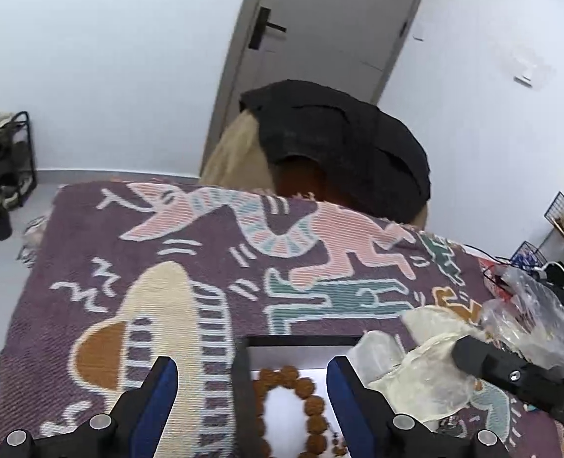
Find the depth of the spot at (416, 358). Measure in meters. ~0.149 m
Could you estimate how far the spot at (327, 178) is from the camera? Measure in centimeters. ~69.5 cm
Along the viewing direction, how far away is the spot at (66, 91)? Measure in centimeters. ~115.7 cm
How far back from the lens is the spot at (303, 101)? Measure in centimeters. ~61.0 cm
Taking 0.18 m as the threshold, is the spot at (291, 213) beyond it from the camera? yes
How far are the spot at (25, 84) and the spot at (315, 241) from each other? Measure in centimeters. ~166.9 cm
